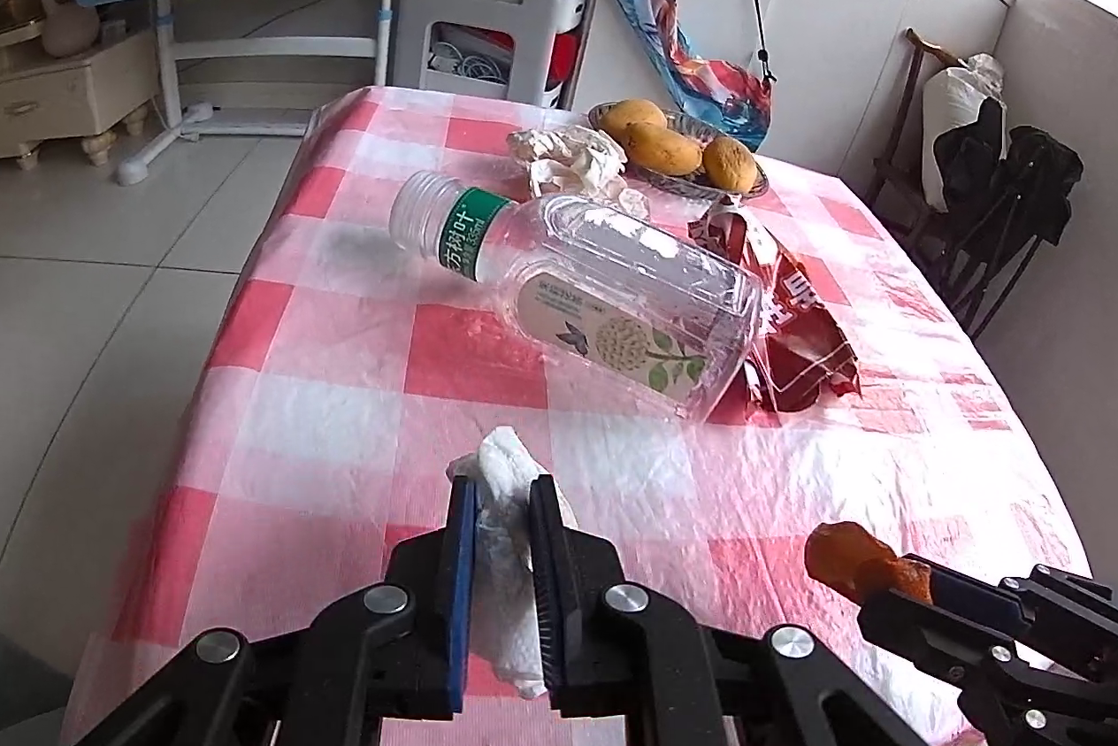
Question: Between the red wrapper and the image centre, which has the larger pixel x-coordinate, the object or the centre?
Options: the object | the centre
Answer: the object

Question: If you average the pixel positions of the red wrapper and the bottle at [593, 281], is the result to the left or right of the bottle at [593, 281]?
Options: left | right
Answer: right

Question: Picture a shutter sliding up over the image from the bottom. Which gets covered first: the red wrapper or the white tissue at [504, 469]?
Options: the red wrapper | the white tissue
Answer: the white tissue

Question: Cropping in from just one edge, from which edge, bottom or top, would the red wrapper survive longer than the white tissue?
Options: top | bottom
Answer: bottom

